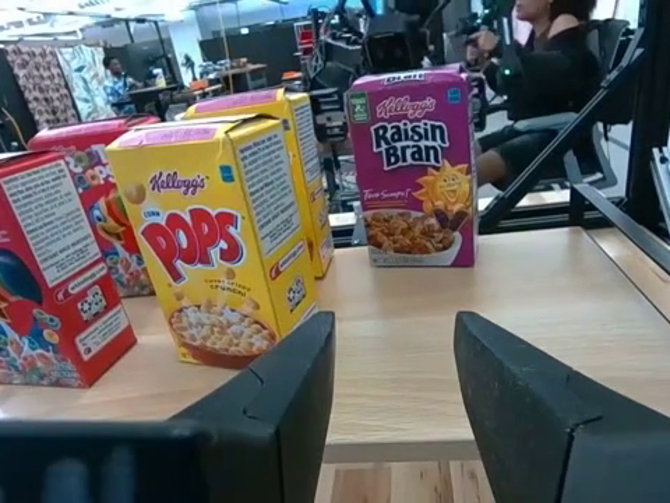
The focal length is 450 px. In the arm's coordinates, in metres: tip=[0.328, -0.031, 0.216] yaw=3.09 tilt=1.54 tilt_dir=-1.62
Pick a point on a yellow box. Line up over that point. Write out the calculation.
Yellow box: at (219, 238)
Spot straight below the gripper: below the image
Offset right in the image ≈ -0.075 m
Offset up in the image ≈ 0.099 m
Image right, in the arm's axes = (cos(yaw), sin(yaw)) = (cos(3.09), sin(3.09)) = (-0.999, 0.052)
Image up, in the arm's axes = (-sin(yaw), cos(yaw)) = (-0.052, -0.999)
Move = offset right * image right + offset up * image up = -0.075 * (-0.999, 0.052) + 0.099 * (-0.052, -0.999) = (0.070, -0.103) m
Goal = tip + move = (0.328, -0.031) + (0.070, -0.103) = (0.398, -0.134) m
Distance to move = sqrt(0.070^2 + (-0.103)^2) = 0.125 m
Lined up to begin with (within 0.02 m)? 0.125 >= 0.02, so no
